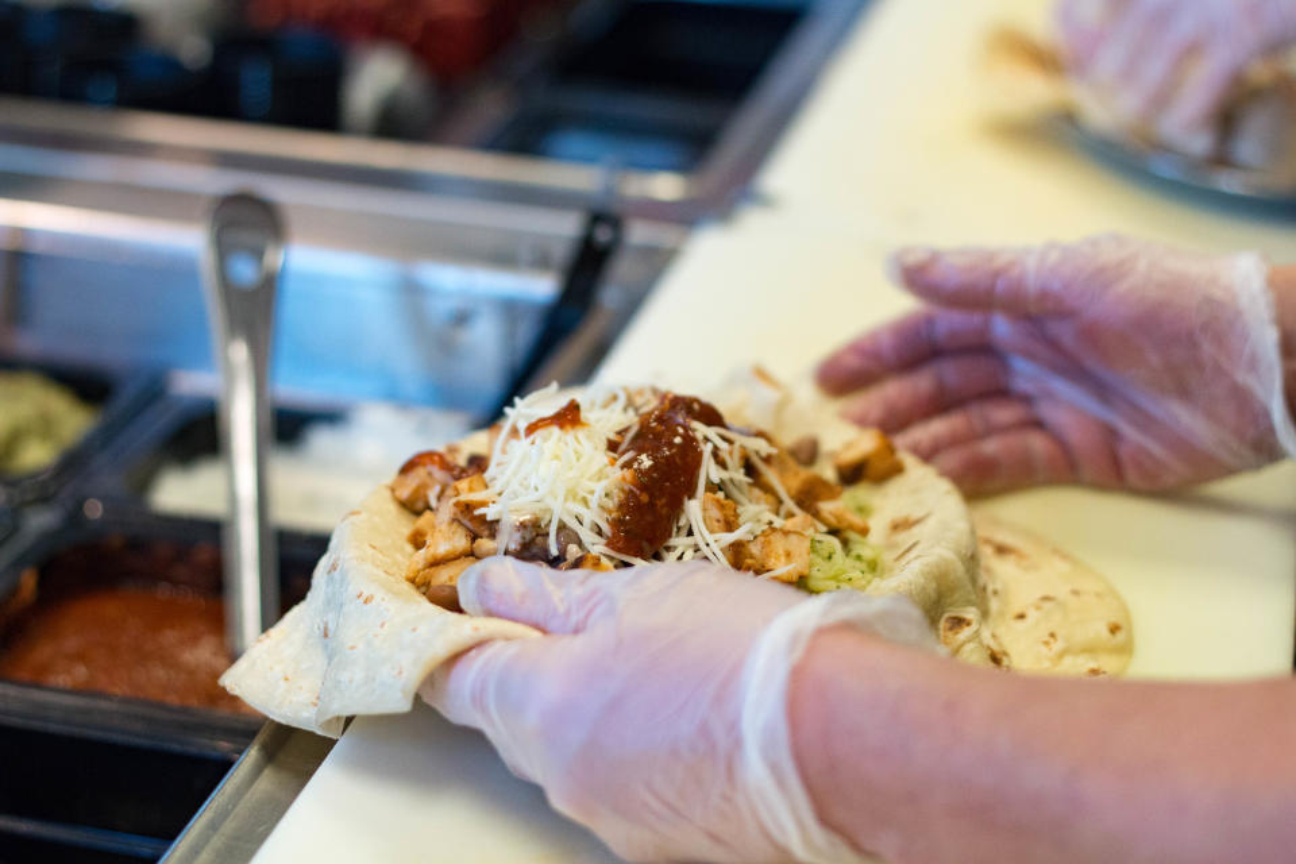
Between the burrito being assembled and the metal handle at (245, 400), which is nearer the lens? the burrito being assembled
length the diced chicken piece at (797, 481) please about 3.0 centimetres
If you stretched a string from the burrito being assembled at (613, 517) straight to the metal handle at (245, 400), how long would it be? about 24.4 centimetres
